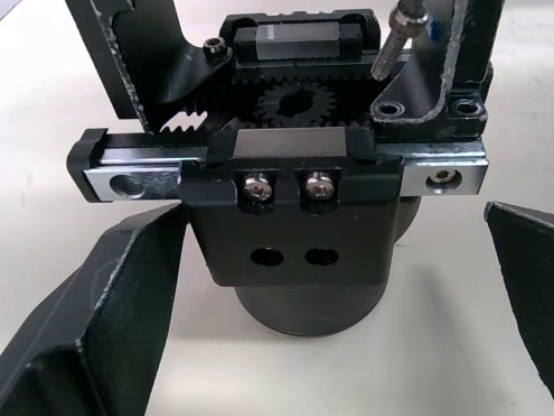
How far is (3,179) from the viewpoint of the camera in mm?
169

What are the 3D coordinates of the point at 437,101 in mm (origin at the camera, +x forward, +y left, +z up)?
(72, -27, 18)

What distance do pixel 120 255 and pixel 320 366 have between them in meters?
0.062

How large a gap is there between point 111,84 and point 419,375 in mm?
94

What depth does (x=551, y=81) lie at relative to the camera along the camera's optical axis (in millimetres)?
174

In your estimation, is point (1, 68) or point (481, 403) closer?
point (481, 403)

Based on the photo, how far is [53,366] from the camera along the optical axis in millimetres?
57

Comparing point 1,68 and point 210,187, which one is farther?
point 1,68

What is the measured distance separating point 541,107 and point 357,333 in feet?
0.397

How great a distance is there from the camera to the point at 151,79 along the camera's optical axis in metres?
0.080

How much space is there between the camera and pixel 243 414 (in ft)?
0.350

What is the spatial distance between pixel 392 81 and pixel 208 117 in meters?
0.040

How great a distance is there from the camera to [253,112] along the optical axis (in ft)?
0.320

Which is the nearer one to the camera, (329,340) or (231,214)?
(231,214)

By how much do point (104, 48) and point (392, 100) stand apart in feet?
0.163

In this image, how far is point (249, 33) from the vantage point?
98 mm

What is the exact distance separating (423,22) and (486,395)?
86 millimetres

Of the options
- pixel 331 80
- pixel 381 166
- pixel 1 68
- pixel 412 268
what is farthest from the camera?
pixel 1 68

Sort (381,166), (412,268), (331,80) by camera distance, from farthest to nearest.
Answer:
(412,268) > (331,80) > (381,166)

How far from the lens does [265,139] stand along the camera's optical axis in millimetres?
77

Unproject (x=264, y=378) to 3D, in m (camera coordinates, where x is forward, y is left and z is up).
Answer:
(0.112, 0.003, -0.042)

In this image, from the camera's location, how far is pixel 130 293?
71mm

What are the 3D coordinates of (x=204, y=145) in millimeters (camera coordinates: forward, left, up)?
(84, 14, 12)
